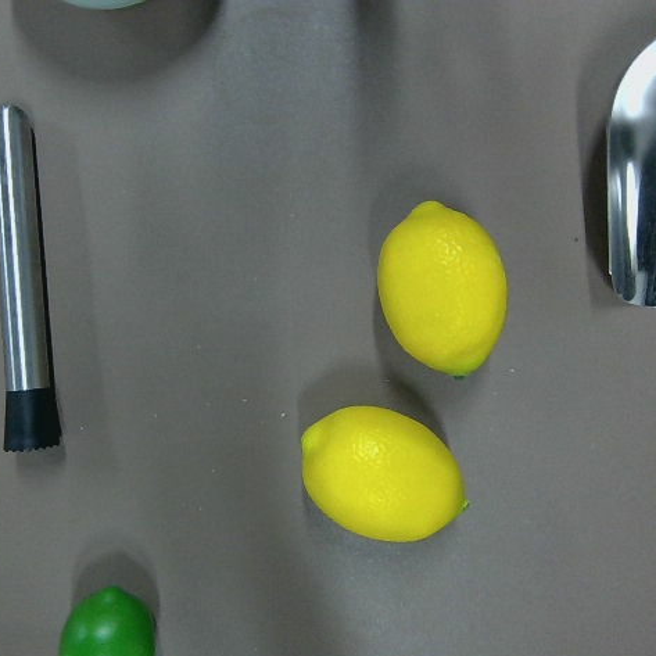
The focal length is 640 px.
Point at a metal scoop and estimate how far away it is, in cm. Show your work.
Position in the image: (648, 137)
Endpoints: (648, 46), (648, 305)
Size in pixels = 305 - 46 = 259 px
Physical size: about 13.7 cm
Depth = focal length * physical size / size in pixels = 640 * 13.7 / 259 = 33.9 cm
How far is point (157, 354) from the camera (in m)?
0.39
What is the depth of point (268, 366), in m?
0.38
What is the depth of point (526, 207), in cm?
37.0
